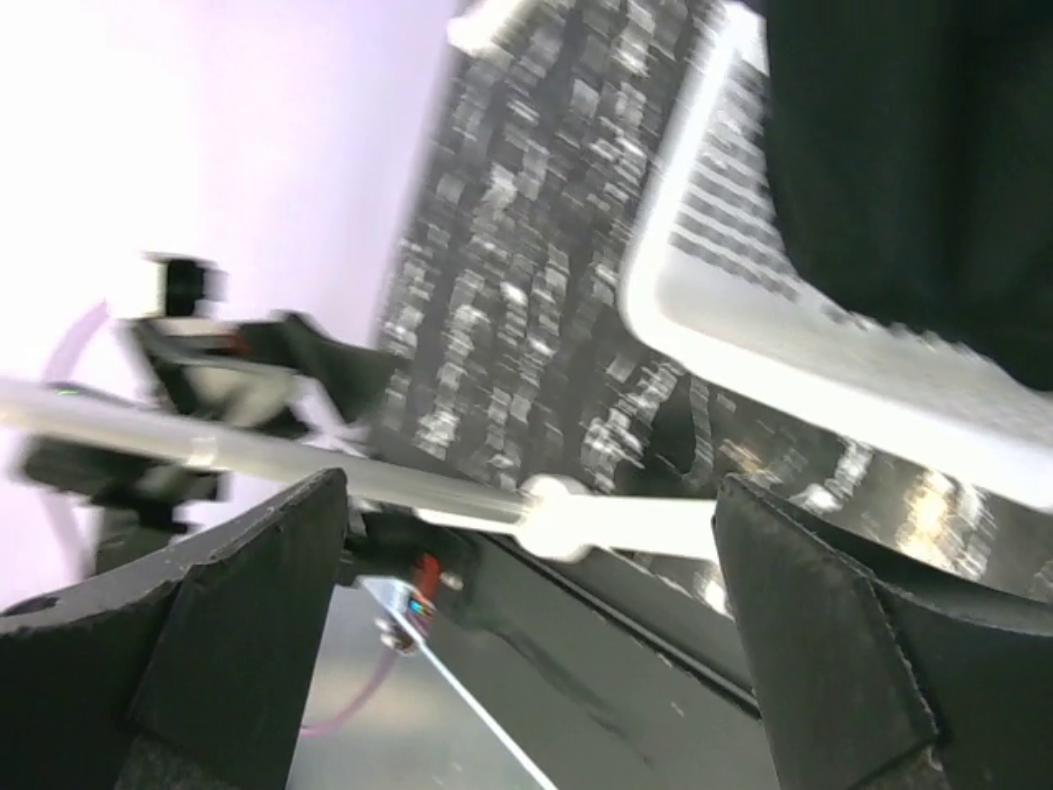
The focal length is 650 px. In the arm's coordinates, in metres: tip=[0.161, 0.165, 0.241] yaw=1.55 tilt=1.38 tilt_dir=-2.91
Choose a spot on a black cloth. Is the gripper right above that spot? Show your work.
Black cloth: pixel (909, 132)
Spot straight below the gripper: (949, 563)
Offset right in the picture ≈ 0.062 m, after correcting for the viewing angle (in raw pixels, the point is left of the landing spot)
Offset up in the picture ≈ 0.129 m
Picture right, in the arm's axes = (cos(yaw), sin(yaw)) = (cos(1.55), sin(1.55)) = (0.021, 1.000)
Picture up, in the arm's axes = (-sin(yaw), cos(yaw)) = (-1.000, 0.021)
Move = offset right · picture right + offset up · picture up = 0.062 · (0.021, 1.000) + 0.129 · (-1.000, 0.021) = (-0.128, 0.065) m
Target = tip + move = (0.161, 0.165) + (-0.128, 0.065) = (0.033, 0.230) m
Length of the move = √((-0.128)² + 0.065²) = 0.144 m
Lined up (within 0.02 m)? 0.144 ≥ 0.02, so no
